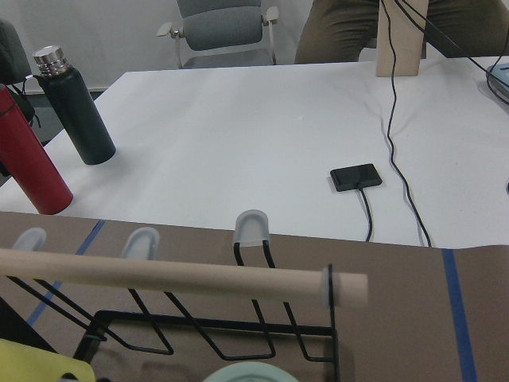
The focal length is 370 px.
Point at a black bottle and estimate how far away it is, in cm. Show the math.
Location: (60, 81)
Opposite edges: (42, 49), (106, 160)
Apparent span = sqrt((106 - 42)**2 + (160 - 49)**2) = 128 px
Real span ~ 23.2 cm
Depth = focal length * real span / apparent span = 370 * 23.2 / 128 = 67.1 cm
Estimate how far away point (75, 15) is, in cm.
232.5
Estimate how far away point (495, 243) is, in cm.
49.0
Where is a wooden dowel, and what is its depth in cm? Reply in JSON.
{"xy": [170, 276], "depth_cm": 17.0}
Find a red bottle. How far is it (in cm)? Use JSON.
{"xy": [24, 157], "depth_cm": 59.2}
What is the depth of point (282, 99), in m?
0.867
